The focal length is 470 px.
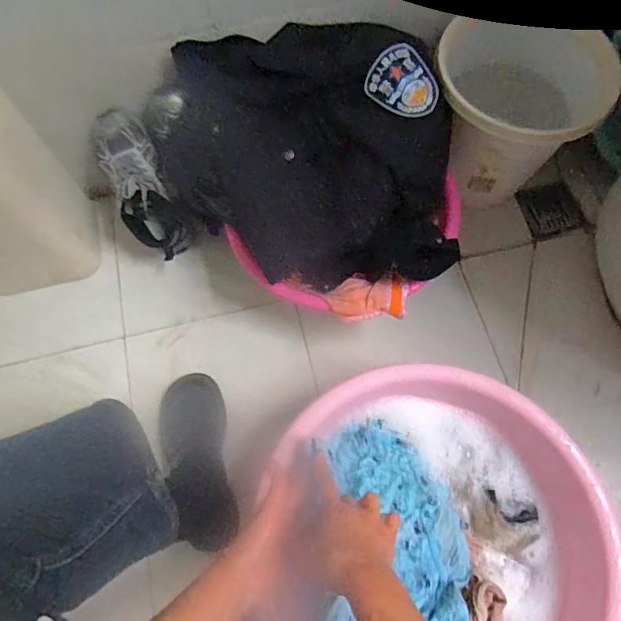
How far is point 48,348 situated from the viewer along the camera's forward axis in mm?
800

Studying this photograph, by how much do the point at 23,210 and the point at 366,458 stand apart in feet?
1.950

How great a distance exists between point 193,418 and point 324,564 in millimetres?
373

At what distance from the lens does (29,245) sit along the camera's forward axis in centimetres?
73.4

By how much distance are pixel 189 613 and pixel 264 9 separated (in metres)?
0.731

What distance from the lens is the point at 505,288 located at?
0.813 m

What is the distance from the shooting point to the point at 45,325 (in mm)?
806

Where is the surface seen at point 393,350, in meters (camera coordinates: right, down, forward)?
(0.136, 0.066, 0.763)

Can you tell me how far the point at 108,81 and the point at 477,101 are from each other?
1.926 feet

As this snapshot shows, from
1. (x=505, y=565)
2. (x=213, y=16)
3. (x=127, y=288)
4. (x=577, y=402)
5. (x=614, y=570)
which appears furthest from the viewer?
(x=127, y=288)

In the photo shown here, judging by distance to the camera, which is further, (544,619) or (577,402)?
(577,402)

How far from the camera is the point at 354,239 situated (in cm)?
67.2

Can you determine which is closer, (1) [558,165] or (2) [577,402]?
(2) [577,402]

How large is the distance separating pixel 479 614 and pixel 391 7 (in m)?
0.801

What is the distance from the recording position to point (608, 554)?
0.532 meters

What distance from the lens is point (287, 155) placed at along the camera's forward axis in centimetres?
69.9

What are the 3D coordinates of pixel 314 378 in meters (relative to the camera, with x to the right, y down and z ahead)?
(0.007, 0.112, 0.770)

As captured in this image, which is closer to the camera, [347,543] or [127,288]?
[347,543]

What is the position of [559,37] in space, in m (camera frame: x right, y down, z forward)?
(0.370, -0.404, 0.693)

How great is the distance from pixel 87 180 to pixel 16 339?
31.1cm

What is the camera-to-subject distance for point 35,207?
67.5 cm

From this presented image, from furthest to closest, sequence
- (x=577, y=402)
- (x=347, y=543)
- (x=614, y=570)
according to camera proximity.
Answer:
(x=577, y=402) > (x=614, y=570) > (x=347, y=543)

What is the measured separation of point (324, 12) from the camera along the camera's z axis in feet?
2.170
